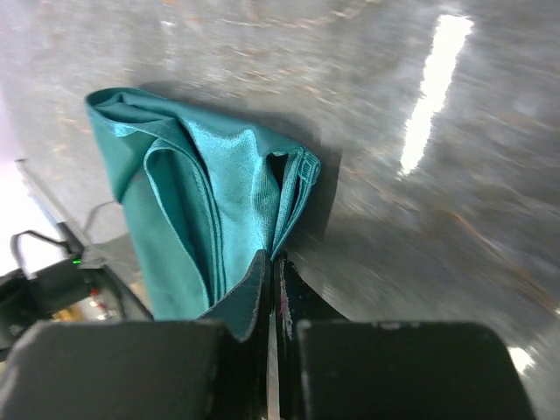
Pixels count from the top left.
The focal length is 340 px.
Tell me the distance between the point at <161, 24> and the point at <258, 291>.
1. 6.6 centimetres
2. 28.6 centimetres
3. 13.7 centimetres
3
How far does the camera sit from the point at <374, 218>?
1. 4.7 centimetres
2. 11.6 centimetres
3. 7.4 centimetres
2
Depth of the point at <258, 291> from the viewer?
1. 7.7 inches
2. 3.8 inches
2
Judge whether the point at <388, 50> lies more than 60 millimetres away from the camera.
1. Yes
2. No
1
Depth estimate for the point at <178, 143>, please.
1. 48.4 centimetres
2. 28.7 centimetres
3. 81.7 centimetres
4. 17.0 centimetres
4
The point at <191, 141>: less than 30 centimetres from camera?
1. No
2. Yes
2
